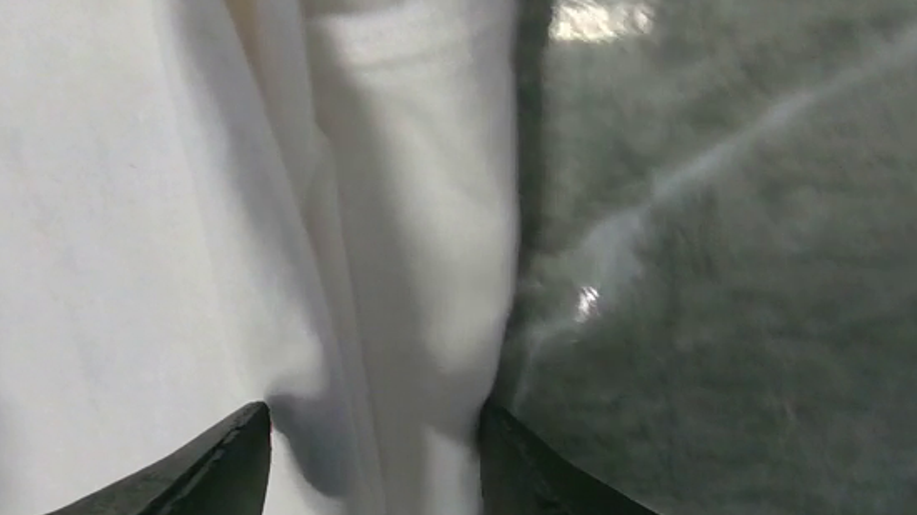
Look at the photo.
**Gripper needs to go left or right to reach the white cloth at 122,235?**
Left

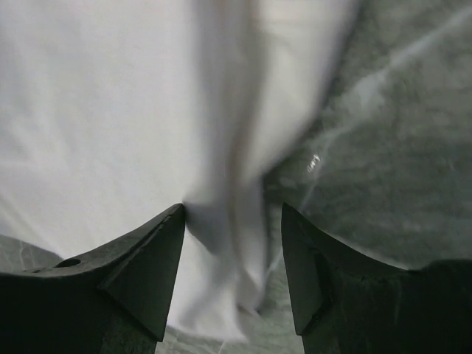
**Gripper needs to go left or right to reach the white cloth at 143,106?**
Left

